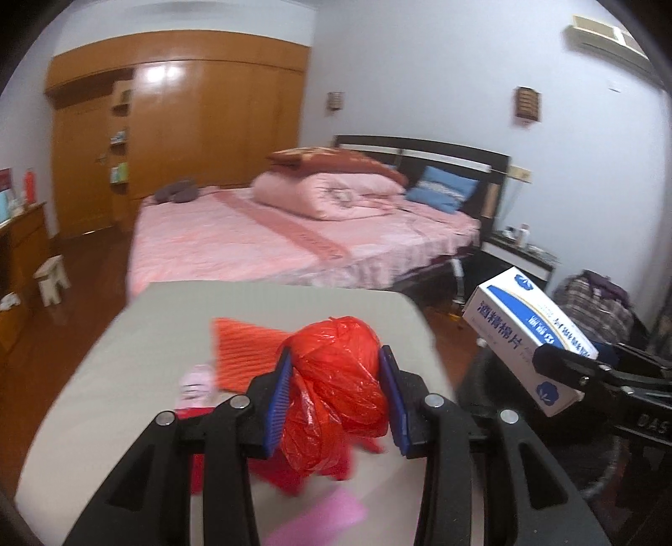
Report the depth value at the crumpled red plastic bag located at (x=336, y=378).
Around 4.0 inches.

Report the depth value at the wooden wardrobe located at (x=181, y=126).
Around 84.1 inches.

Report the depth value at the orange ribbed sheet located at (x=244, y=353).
Around 9.8 inches.

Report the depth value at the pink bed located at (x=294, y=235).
Around 38.4 inches.

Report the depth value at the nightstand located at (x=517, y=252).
Around 47.7 inches.

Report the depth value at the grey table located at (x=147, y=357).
Around 11.6 inches.

